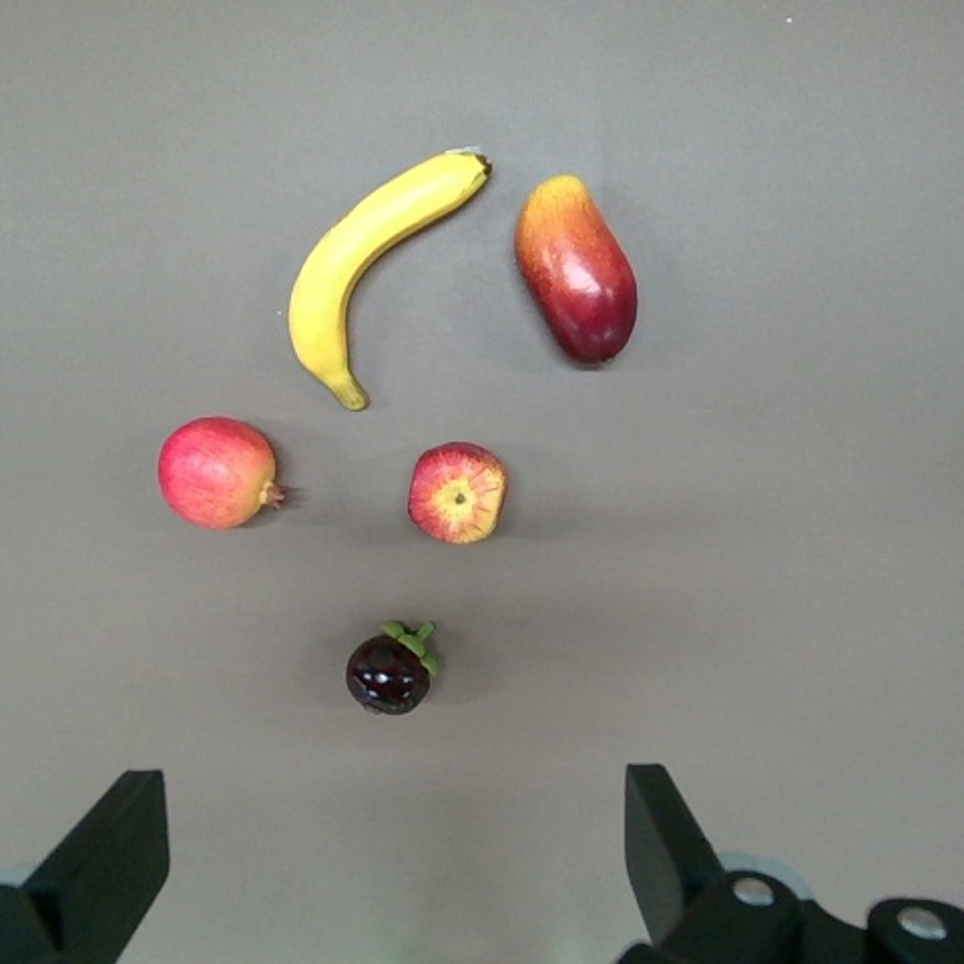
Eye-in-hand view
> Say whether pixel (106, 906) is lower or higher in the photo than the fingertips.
lower
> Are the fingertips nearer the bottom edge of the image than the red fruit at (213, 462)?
yes
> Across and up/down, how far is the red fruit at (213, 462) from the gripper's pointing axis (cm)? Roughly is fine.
14 cm to the left, then 5 cm up
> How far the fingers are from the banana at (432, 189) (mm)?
424 mm
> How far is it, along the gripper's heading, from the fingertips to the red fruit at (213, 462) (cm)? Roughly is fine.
35 cm
